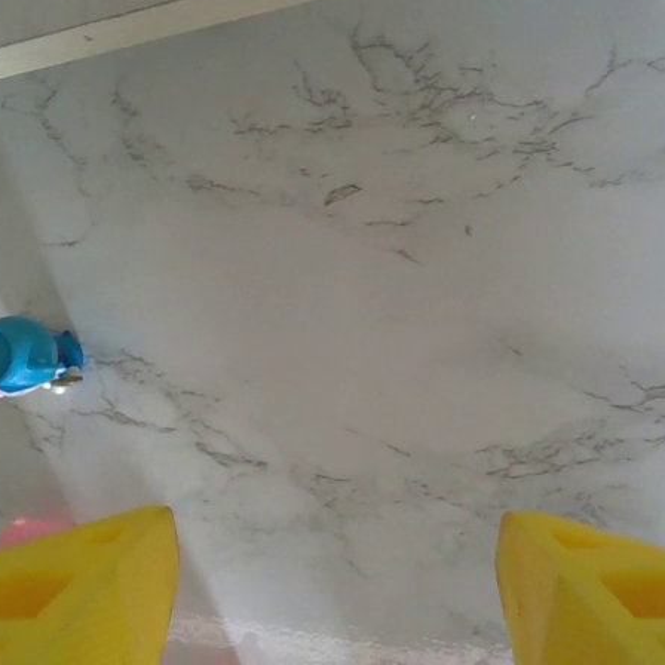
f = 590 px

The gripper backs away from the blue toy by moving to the right.
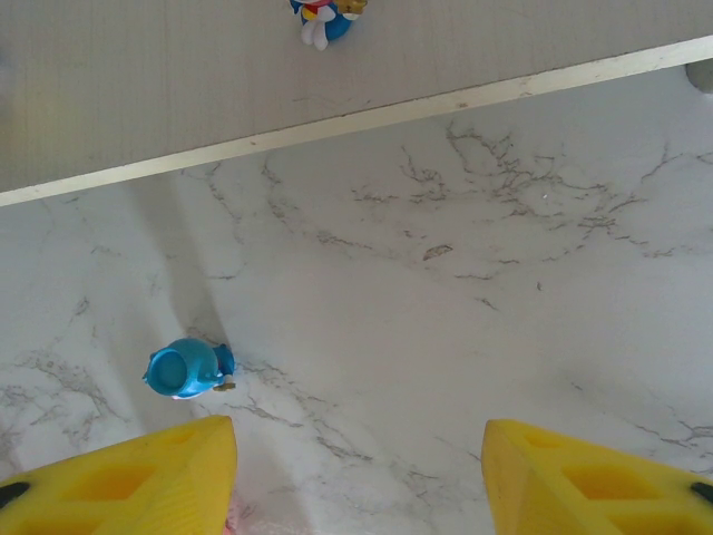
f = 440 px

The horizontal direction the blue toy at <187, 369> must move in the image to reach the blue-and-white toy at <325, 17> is right.
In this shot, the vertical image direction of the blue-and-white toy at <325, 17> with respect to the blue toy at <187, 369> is up.
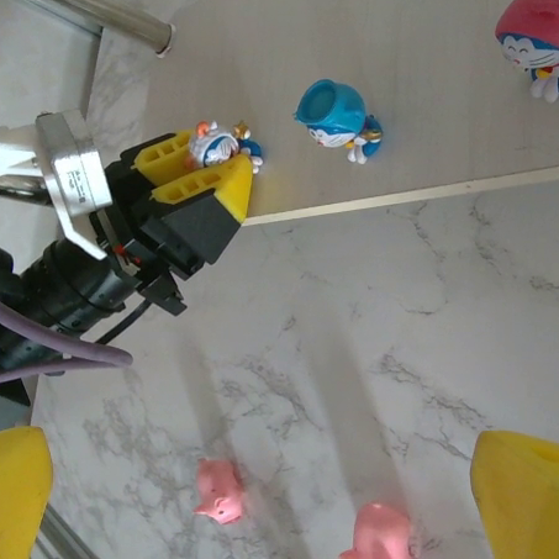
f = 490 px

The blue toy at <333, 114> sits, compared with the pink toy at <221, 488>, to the right in the photo.
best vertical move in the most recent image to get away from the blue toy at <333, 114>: down
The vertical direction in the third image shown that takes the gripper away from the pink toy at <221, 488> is up.
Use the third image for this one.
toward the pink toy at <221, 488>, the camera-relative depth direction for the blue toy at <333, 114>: farther
